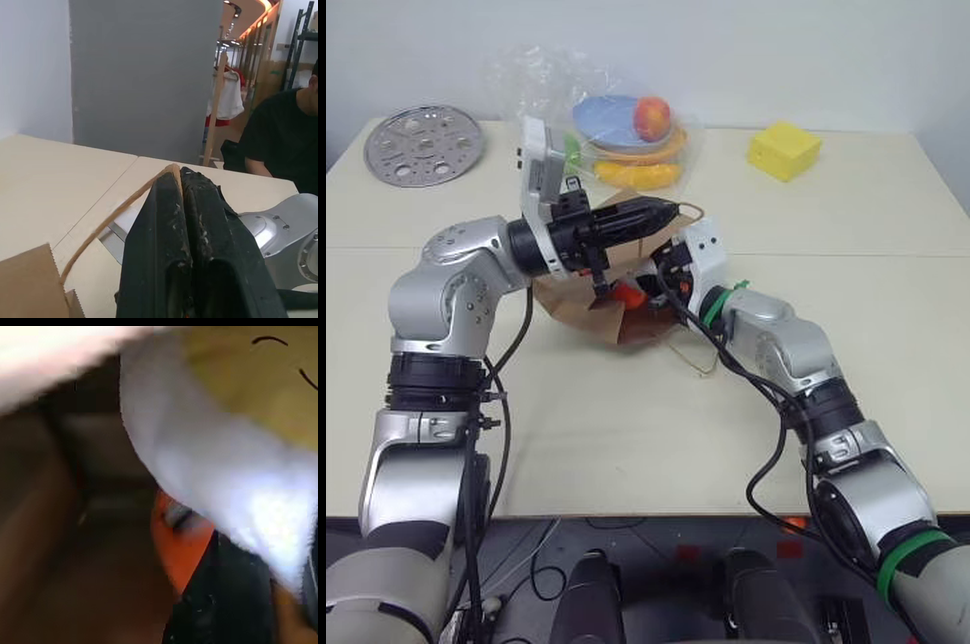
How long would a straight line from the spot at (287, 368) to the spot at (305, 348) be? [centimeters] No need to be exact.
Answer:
1
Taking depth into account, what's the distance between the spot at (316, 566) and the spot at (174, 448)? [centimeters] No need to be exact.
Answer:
3
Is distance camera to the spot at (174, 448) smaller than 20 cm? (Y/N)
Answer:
Y.
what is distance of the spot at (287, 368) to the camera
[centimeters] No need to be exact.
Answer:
8
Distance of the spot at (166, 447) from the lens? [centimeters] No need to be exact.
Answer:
8
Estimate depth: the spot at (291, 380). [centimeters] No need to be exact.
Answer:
8
